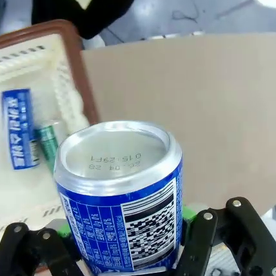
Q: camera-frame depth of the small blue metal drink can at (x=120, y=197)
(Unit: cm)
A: ~7.9 cm
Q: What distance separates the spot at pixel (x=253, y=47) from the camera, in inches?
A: ~24.9 in
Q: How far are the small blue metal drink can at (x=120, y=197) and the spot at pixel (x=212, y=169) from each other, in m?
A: ~0.539 m
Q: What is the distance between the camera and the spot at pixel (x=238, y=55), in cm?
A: ~60.2 cm
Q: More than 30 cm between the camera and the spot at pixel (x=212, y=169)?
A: yes
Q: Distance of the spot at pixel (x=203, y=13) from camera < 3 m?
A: yes
